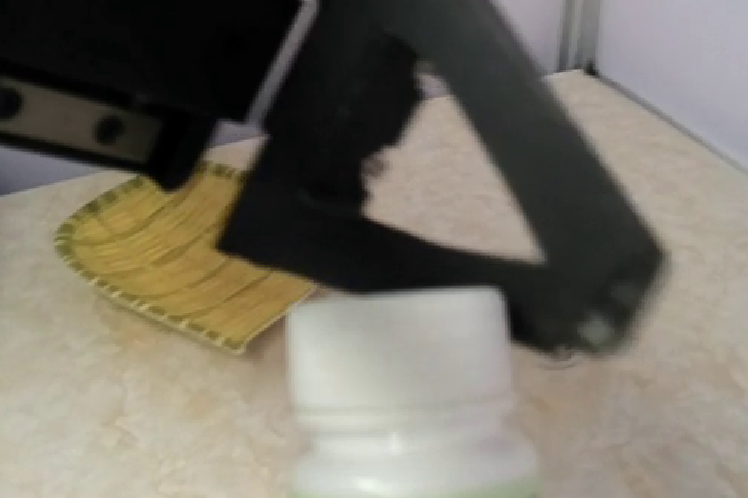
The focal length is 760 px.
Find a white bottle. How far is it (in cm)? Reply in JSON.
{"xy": [401, 374], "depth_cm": 7.2}
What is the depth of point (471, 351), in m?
0.075
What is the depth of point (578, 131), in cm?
9.4
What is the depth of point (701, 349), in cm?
49.7
